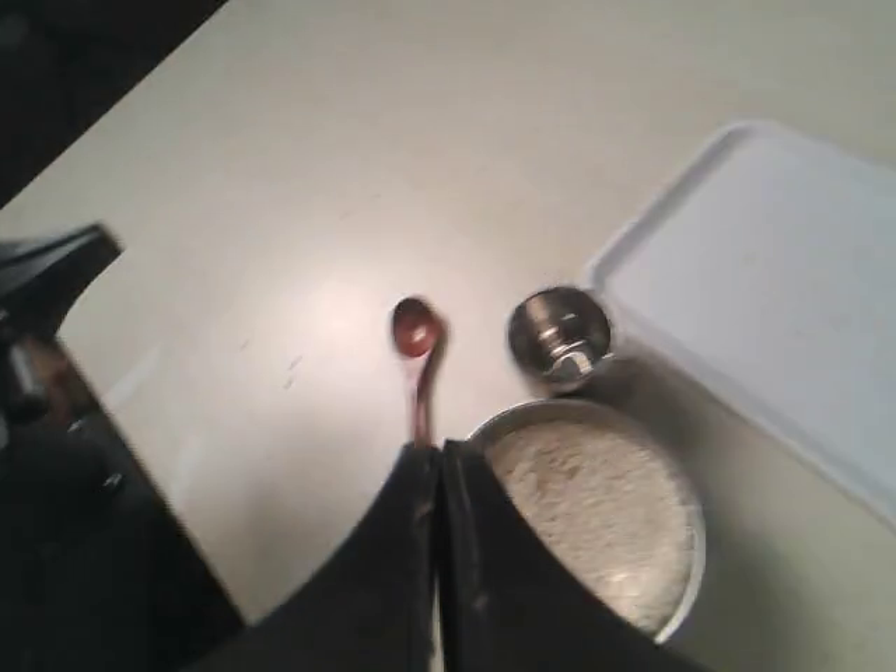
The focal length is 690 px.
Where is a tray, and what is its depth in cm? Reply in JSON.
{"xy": [784, 280], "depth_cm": 45.4}
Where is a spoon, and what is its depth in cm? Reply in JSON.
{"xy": [416, 335], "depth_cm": 52.1}
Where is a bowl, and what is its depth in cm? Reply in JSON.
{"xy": [595, 406], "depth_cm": 37.7}
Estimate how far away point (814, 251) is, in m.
0.457
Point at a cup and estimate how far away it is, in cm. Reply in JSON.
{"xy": [560, 335], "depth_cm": 42.0}
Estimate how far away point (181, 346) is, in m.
0.630
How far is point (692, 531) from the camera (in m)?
0.362
